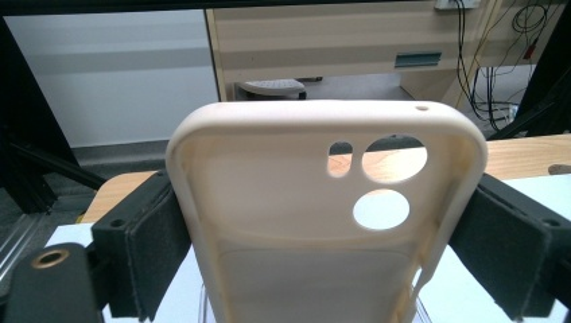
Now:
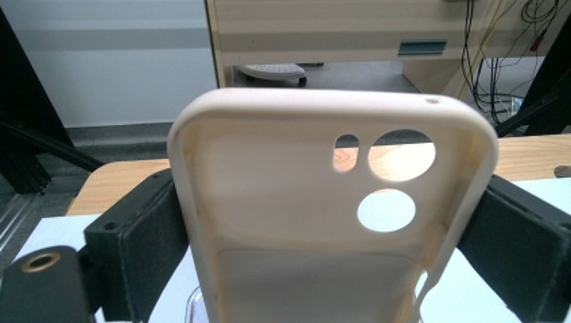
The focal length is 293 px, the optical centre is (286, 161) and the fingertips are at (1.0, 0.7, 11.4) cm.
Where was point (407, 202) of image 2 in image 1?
[401, 201]
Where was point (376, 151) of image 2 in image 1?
[375, 156]
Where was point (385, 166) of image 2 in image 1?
[384, 170]
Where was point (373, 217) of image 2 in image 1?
[369, 216]
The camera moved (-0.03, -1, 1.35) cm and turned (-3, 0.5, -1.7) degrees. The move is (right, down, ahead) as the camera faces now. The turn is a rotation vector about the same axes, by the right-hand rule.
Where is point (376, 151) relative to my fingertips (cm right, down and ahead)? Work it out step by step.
In image 1: (375, 156)
Lens distortion: small
With the camera's turn undone = (375, 156) rotated by (3, -0.5, 1.7) degrees = (373, 143)
Parallax in y = 143 - 151 = -8 px, too small to triangulate
Estimated depth ≈ 36.2 cm
Right of the camera = (x - centre x) × depth / focal length = (376 - 286) × 36.2 / 293 = 11.1 cm
Down from the camera = (y - centre y) × depth / focal length = (151 - 161) × 36.2 / 293 = -1.2 cm
Offset = (right, down, depth) - fingertips = (11.1, -1.2, 36.2) - (1.0, 0.7, 11.4) = (10.1, -1.9, 24.8) cm
If I closed now, would that point be between the fingertips? no
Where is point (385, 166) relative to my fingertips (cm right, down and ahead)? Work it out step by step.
In image 1: (384, 170)
Lens distortion: small
With the camera's turn undone = (384, 170) rotated by (3, -0.5, 1.7) degrees = (381, 158)
Parallax in y = 158 - 166 = -8 px, too small to triangulate
Estimated depth ≈ 34.1 cm
Right of the camera = (x - centre x) × depth / focal length = (385 - 286) × 34.1 / 293 = 11.5 cm
Down from the camera = (y - centre y) × depth / focal length = (166 - 161) × 34.1 / 293 = 0.6 cm
Offset = (right, down, depth) - fingertips = (11.5, 0.6, 34.1) - (1.0, 0.7, 11.4) = (10.5, -0.1, 22.7) cm
If I closed now, would that point be between the fingertips? no
